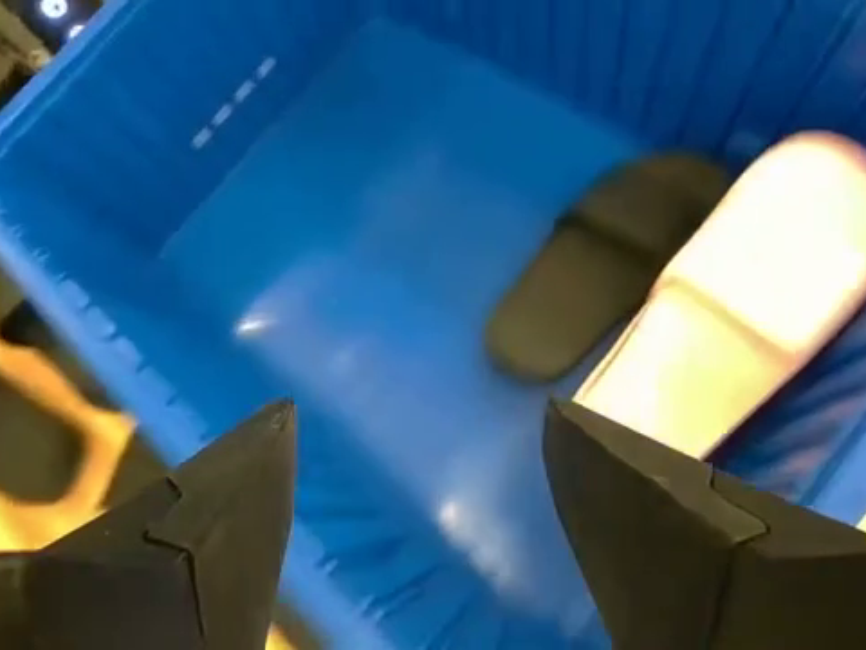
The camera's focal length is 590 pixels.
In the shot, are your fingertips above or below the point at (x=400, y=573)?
Above.

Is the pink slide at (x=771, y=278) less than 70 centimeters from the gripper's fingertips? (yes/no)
Yes.

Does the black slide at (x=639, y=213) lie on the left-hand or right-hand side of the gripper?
Right.

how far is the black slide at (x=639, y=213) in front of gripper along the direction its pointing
Roughly 0.37 meters.

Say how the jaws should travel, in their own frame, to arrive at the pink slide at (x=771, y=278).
0.22 meters right; 0.04 meters down; 0.23 meters forward.

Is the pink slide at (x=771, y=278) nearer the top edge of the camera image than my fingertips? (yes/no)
Yes.

